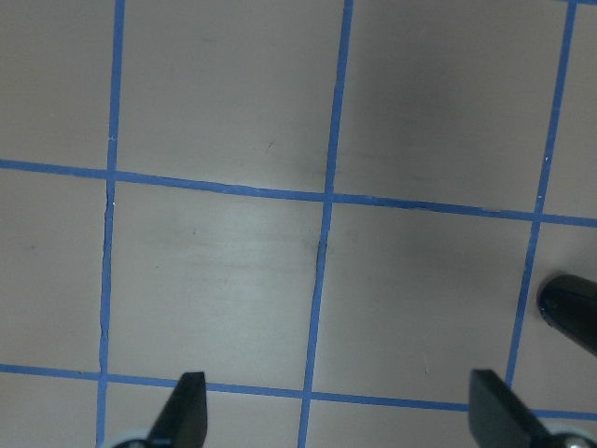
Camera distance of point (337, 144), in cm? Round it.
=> 48
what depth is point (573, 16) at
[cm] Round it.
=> 46
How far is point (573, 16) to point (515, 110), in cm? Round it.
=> 12
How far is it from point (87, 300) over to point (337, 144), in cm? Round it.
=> 34
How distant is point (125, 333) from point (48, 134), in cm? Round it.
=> 24
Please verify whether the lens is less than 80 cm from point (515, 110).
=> yes
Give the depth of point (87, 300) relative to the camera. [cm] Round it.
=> 49
